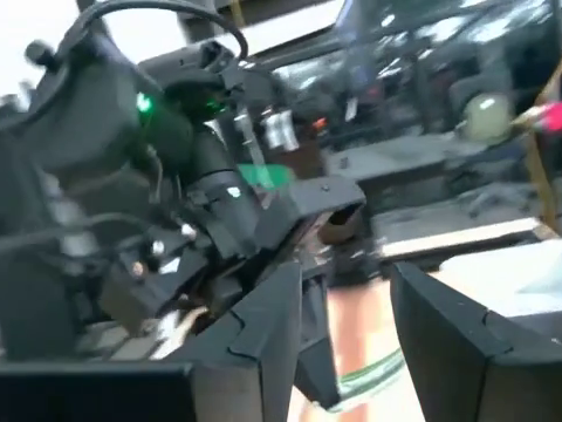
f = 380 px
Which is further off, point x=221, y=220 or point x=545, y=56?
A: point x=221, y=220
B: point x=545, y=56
B
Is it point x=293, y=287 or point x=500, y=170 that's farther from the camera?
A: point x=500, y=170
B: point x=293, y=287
A
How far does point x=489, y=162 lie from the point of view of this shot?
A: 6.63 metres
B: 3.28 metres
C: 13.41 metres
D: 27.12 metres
B
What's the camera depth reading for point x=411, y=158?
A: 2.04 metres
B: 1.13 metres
B
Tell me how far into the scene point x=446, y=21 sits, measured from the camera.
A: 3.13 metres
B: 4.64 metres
A
